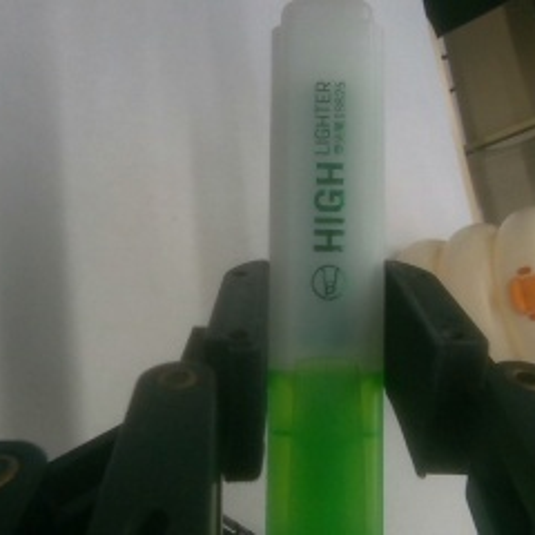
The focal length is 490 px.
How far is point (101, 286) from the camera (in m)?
0.15
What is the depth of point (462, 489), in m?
0.31
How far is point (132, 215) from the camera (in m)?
0.17
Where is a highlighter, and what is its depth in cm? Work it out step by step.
Pixel: (326, 132)
Opposite edges: (273, 267), (383, 268)
Span in pixels = √((383 - 273)² + (268 - 267)²) = 110 px
Actual span ≈ 1.9 cm
Distance = focal length × actual span / span in pixels = 490 × 1.9 / 110 = 8.5 cm
